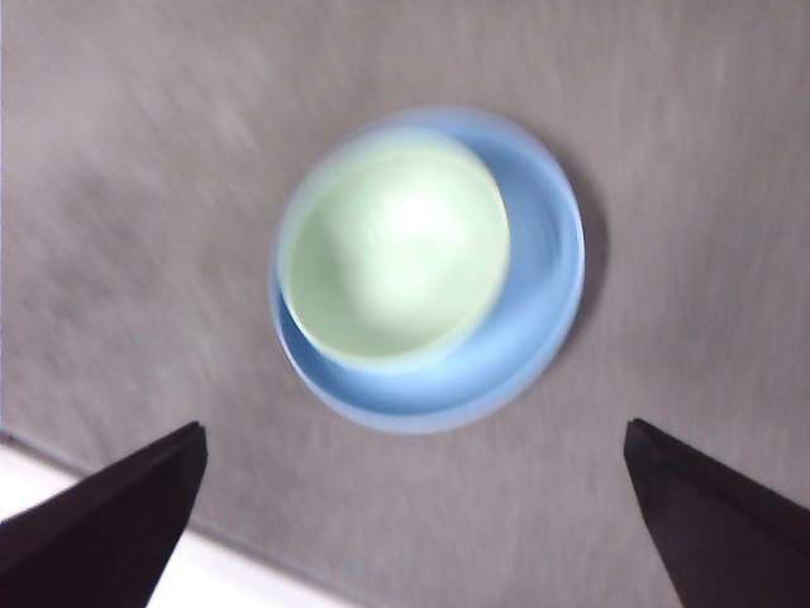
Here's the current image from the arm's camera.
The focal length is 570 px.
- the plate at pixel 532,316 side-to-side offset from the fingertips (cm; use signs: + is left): -7
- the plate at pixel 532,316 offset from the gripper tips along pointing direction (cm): 20
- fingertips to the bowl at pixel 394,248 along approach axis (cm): 25
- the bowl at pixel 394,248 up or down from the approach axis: down
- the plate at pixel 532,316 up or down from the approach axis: down
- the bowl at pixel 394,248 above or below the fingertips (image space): above
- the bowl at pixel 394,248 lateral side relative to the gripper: left
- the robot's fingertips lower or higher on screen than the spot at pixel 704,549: higher
